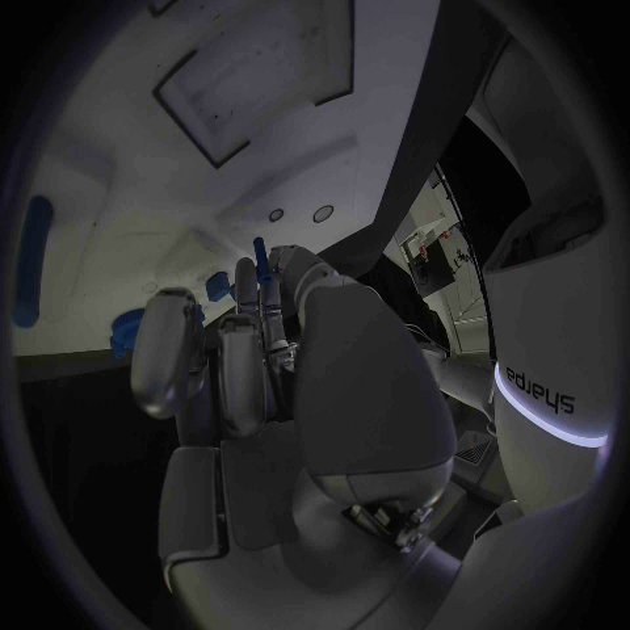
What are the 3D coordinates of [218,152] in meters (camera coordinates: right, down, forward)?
(-0.037, -0.052, 0.055)

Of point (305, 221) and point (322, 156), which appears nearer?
point (322, 156)

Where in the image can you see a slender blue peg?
(263, 263)

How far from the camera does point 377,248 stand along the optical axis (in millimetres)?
414

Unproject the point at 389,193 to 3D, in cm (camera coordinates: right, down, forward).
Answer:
(9.9, -12.2, 19.0)

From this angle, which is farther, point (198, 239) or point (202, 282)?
point (202, 282)

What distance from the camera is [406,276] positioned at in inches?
53.79

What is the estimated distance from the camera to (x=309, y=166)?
10.1 cm

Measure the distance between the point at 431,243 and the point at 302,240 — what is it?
173.3 centimetres

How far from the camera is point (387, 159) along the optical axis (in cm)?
12.9

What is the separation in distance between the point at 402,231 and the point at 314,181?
1.496 m

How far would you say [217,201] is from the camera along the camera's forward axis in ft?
0.314

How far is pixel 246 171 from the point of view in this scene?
88mm

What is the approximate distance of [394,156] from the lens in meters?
0.129

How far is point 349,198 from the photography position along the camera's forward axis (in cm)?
15.3

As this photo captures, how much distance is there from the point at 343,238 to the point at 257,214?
165 millimetres

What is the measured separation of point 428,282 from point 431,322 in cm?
41.3

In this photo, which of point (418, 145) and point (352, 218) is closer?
point (418, 145)
